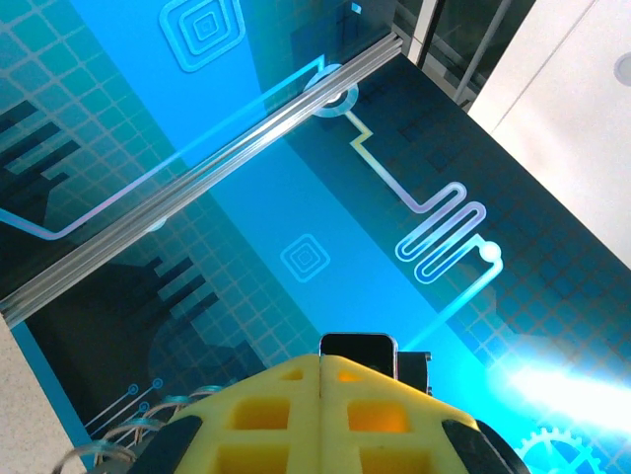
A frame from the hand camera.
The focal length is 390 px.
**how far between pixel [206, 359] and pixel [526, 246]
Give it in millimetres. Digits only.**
632

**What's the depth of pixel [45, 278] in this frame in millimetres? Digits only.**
694

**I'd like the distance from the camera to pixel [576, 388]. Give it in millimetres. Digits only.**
656

